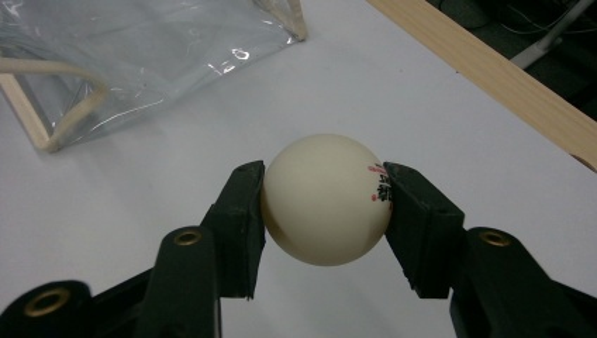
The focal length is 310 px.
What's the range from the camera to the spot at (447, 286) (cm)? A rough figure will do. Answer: 8 cm
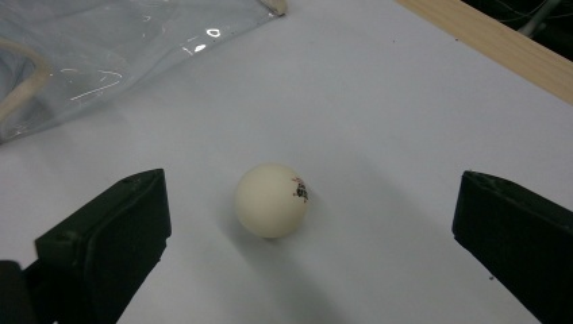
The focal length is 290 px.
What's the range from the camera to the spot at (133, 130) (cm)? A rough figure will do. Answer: 20 cm
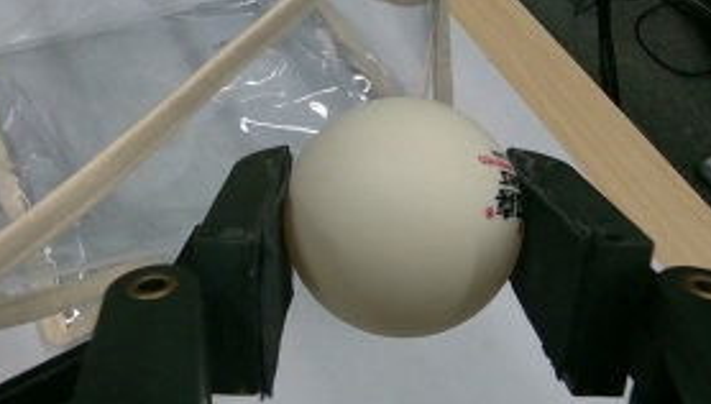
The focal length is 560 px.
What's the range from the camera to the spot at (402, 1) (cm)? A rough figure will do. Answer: 24 cm
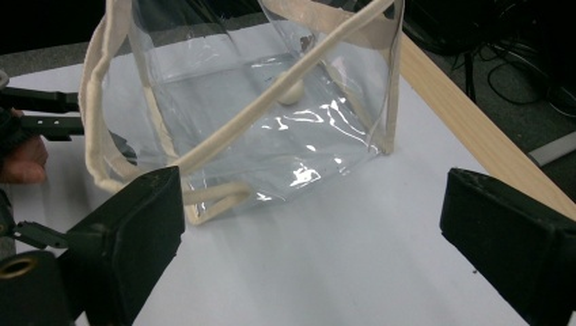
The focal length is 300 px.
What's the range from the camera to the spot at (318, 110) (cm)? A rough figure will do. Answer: 39 cm
